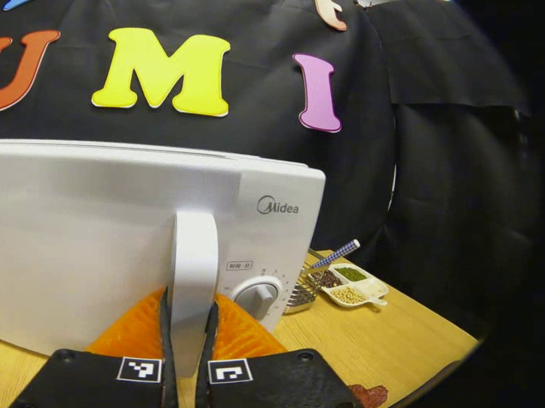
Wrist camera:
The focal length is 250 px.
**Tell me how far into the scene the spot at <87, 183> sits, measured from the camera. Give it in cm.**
8.8 cm

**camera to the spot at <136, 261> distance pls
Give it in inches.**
4.2 in

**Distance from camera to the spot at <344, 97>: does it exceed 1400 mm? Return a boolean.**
False

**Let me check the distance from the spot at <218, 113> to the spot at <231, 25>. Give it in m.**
0.340 m

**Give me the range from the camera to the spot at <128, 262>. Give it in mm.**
104 mm

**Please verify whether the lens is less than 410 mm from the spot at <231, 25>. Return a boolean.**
False

